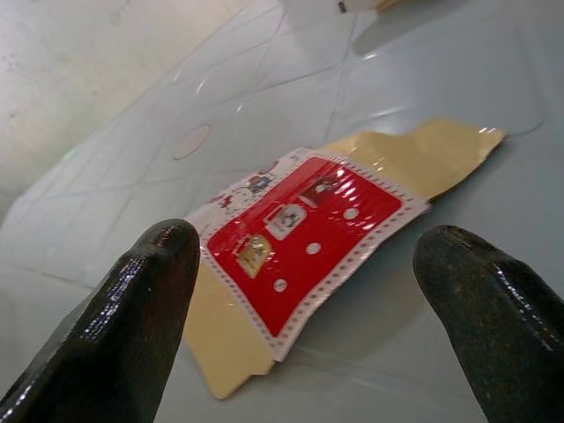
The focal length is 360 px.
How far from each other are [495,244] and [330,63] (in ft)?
0.637

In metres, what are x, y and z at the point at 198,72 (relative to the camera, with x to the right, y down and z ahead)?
(-0.115, -0.185, 0.476)

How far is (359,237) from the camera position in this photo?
0.466ft

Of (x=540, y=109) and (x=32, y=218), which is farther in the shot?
(x=32, y=218)

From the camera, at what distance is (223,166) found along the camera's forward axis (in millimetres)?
255

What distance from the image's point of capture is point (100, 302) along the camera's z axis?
0.064 meters

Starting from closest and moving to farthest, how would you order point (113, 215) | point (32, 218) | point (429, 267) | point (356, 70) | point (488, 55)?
point (429, 267) → point (488, 55) → point (356, 70) → point (113, 215) → point (32, 218)

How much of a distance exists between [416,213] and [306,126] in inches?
4.38

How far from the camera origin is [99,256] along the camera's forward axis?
276mm

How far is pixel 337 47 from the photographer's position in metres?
0.277

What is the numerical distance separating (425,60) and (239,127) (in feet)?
0.473

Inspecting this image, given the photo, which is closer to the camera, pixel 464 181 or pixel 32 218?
pixel 464 181

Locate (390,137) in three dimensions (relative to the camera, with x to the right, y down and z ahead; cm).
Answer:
(5.0, -3.5, 17.0)

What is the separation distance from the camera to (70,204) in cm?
41.5

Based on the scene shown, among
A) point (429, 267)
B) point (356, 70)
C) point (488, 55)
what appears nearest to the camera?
point (429, 267)

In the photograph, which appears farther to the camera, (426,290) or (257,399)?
(257,399)

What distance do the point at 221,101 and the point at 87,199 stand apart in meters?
0.183

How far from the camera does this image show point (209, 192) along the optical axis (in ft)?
0.794

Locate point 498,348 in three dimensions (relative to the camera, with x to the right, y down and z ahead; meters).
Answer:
(0.041, 0.026, 0.069)

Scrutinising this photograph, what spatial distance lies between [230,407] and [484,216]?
0.112m

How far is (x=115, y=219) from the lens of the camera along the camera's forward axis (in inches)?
12.04

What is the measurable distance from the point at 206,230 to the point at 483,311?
0.158 metres

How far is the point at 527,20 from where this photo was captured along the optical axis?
174mm
